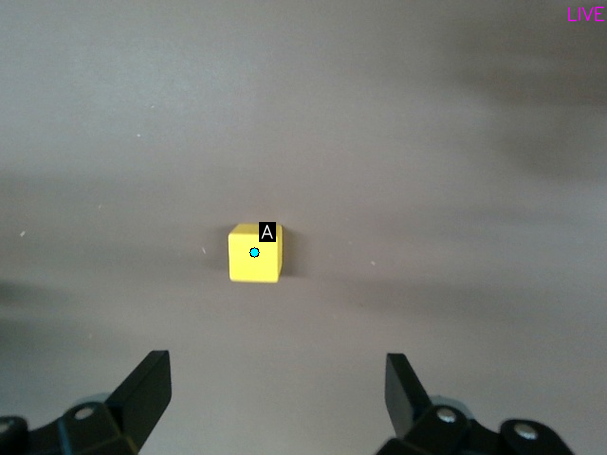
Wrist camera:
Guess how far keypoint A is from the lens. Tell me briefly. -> 37.0 cm.
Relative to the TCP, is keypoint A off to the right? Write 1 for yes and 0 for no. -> 0
